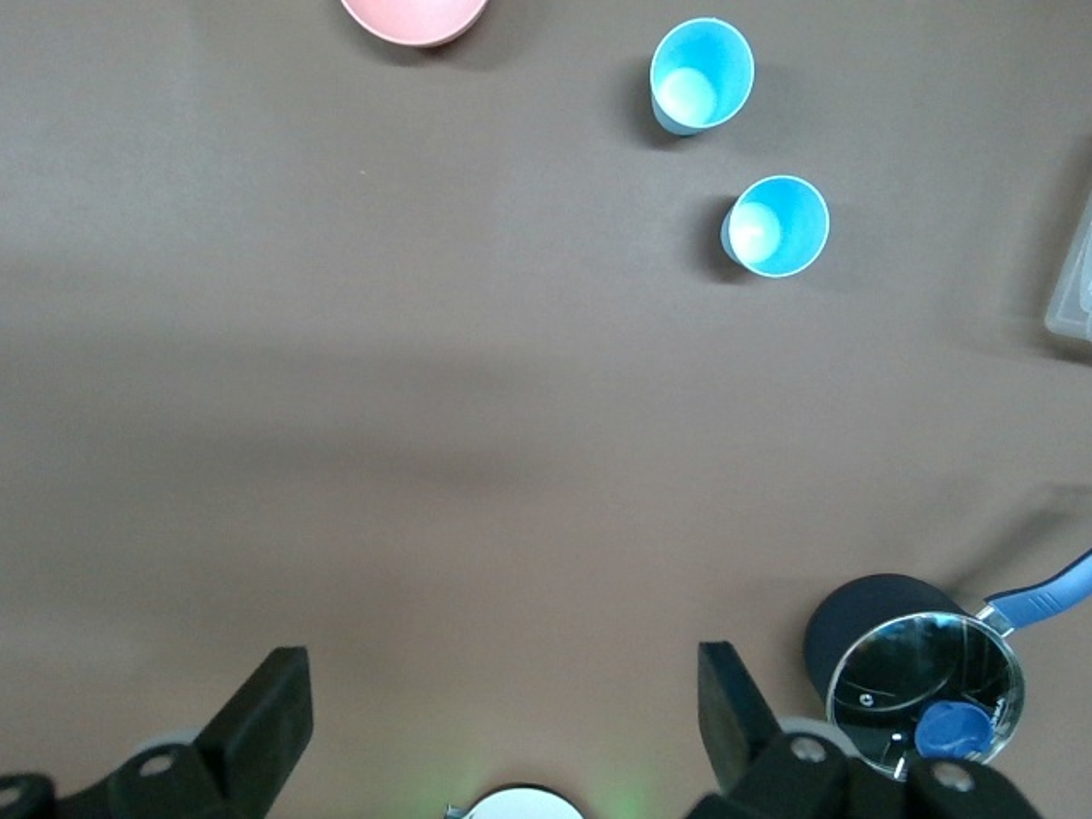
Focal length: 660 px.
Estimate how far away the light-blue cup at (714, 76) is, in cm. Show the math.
Actual span ≈ 8.4 cm
Endpoints: (650, 76), (753, 76)
Span in pixels = 753 - 650 = 103 px
Distance from the camera = focal length · actual span / span in pixels = 660 · 8.4 / 103 = 53.8 cm
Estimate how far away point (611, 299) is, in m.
0.612
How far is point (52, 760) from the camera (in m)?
0.744
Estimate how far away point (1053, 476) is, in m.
0.622
